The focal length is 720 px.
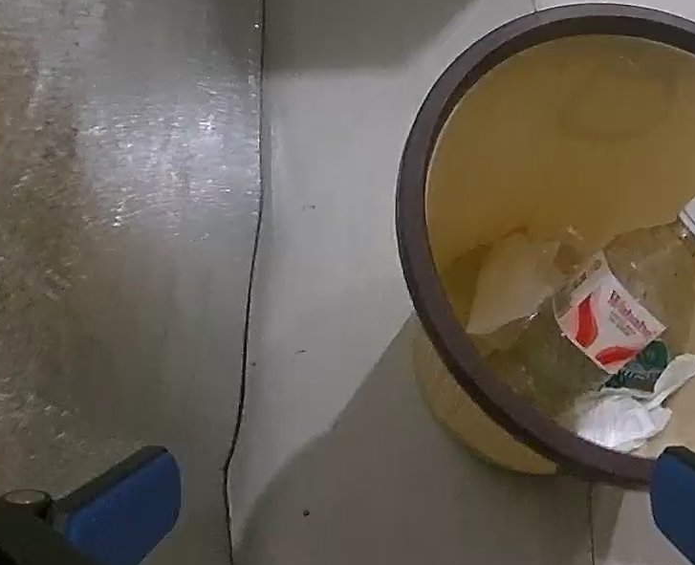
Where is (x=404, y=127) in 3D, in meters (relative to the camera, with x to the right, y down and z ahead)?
(0.049, -0.137, 0.620)

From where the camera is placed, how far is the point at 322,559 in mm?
505

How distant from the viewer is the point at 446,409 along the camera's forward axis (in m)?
0.508

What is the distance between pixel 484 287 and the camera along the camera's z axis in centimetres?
52.9

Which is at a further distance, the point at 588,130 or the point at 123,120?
the point at 588,130

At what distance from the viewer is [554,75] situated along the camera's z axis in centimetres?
37.7

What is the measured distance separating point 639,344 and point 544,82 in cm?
17.9

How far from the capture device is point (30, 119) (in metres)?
0.196

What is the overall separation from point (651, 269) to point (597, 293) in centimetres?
3.8

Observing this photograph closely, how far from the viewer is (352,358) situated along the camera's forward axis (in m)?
0.554

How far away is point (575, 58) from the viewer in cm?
36.6

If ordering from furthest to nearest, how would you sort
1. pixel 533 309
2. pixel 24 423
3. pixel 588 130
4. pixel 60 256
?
1. pixel 533 309
2. pixel 588 130
3. pixel 60 256
4. pixel 24 423

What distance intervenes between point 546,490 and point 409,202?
31.3 cm

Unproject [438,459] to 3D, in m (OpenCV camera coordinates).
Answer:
(0.068, 0.134, 0.527)

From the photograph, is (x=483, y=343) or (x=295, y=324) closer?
(x=483, y=343)

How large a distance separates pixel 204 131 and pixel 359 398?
9.51 inches

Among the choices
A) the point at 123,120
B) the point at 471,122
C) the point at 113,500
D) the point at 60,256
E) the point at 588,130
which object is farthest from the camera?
the point at 588,130

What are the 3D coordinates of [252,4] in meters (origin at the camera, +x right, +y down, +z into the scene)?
(-0.084, -0.236, 0.575)

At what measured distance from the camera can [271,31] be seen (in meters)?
0.656

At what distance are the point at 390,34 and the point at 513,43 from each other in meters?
0.338

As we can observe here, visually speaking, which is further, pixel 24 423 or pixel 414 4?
pixel 414 4

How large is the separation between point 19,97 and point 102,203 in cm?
7.2

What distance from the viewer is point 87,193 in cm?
24.2
